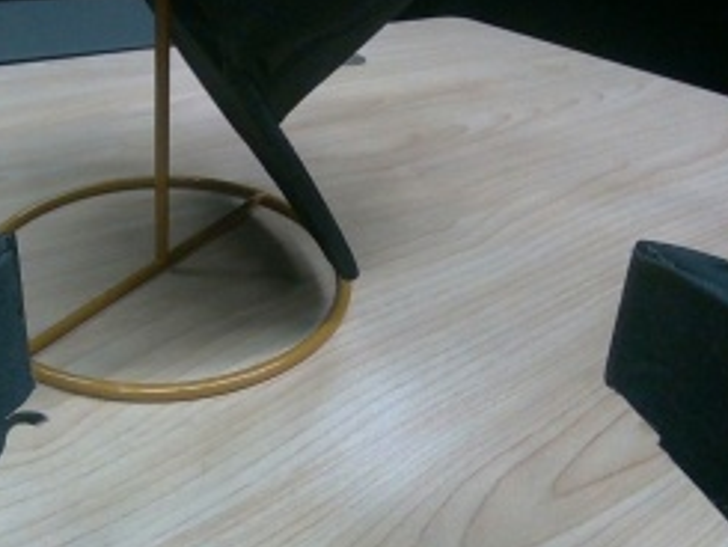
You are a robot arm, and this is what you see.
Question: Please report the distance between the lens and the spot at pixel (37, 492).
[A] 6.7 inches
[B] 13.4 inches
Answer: [A] 6.7 inches

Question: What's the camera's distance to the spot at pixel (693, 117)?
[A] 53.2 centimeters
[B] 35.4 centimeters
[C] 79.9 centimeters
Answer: [A] 53.2 centimeters

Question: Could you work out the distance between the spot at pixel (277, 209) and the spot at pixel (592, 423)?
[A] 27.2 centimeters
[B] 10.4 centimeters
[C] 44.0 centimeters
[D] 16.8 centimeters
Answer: [D] 16.8 centimeters

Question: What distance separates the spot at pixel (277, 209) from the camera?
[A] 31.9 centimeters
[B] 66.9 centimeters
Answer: [A] 31.9 centimeters

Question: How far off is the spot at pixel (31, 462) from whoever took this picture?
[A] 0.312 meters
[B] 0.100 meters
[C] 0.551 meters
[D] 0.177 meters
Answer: [D] 0.177 meters

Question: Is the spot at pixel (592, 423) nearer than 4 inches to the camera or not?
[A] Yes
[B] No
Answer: [B] No

